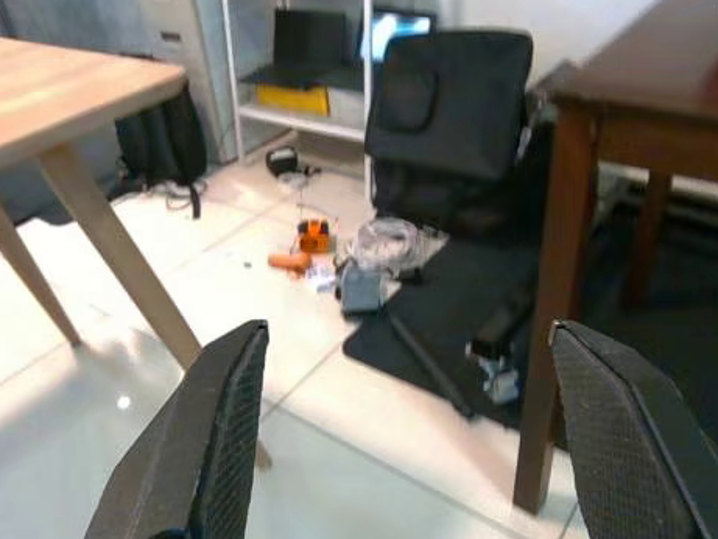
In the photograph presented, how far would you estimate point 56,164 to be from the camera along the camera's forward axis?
0.686 m

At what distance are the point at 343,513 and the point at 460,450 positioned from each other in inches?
8.37

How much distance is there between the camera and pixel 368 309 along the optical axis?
52.10 inches

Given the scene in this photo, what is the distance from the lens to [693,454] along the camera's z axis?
7.5 centimetres

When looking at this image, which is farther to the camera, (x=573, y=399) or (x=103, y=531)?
(x=573, y=399)

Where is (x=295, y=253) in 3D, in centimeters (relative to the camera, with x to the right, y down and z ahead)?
(-15.9, -4.2, 157.0)

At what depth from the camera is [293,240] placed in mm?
1625

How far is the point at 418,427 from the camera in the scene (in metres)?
1.063

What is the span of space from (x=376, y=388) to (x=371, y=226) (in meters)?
0.535

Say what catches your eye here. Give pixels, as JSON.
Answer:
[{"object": "black chair", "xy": [449, 125]}, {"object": "dark wooden table", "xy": [682, 88]}]

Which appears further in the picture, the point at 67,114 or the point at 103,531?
the point at 67,114

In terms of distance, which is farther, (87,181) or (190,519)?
(87,181)

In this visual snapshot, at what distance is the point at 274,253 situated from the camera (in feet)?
5.182

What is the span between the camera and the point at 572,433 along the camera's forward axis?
10.3cm

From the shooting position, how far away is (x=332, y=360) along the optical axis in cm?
122.0

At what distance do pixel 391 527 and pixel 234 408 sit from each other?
0.901 metres

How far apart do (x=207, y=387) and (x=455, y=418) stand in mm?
1030

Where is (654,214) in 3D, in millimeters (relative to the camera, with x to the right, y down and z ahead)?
(551, -104, 1187)
